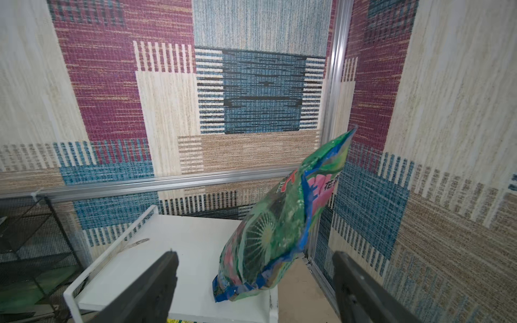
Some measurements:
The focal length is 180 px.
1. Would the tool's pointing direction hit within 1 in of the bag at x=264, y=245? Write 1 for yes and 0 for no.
0
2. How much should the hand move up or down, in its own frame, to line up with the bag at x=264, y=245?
down by 2.1 in
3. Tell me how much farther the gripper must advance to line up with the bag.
~2.2 in
